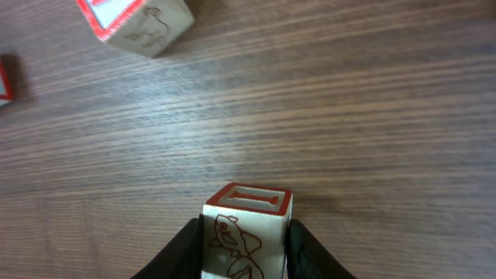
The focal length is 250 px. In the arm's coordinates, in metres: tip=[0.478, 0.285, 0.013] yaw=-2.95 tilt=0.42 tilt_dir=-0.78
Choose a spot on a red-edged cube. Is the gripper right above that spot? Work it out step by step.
Red-edged cube: pixel (248, 211)
Spot straight below the gripper: (245, 231)
Error right in the image ≈ 0.003 m
Error up in the image ≈ 0.012 m
Image right, in the arm's axes = (cos(yaw), sin(yaw)) = (cos(-2.95), sin(-2.95)) = (-0.982, -0.190)
Image up, in the arm's axes = (-sin(yaw), cos(yaw)) = (0.190, -0.982)
Move = error right × image right + error up × image up = 0.003 × (-0.982, -0.190) + 0.012 × (0.190, -0.982) = (-0.001, -0.012) m
Goal = tip + move = (0.478, 0.285) + (-0.001, -0.012) = (0.477, 0.273) m
Distance to move = √((-0.001)² + (-0.012)²) = 0.012 m
Lined up (within 0.02 m)? 0.012 < 0.02, so yes
